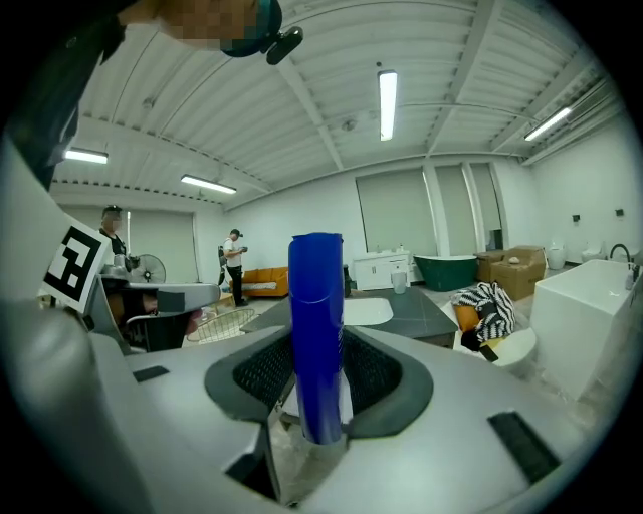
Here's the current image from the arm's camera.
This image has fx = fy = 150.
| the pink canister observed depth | Pink canister not found |
| the surface at <322, 294> distance from lens | 0.08 m |
| tall blue bottle visible | Yes |
| the surface at <211, 153> to the surface at <435, 220> dist | 4.33 m |
